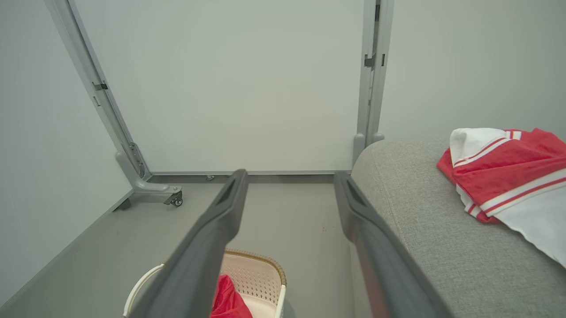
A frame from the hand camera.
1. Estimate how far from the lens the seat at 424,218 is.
The seat at 424,218 appears at a camera distance of 28.9 cm.
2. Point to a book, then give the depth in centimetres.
I can't tell, because I don't see any book.
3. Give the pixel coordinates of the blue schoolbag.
The camera can't see the blue schoolbag from here.
